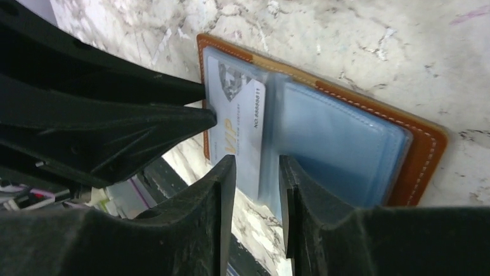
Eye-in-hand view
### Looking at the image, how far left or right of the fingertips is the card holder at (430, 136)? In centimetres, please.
6.4 to the right

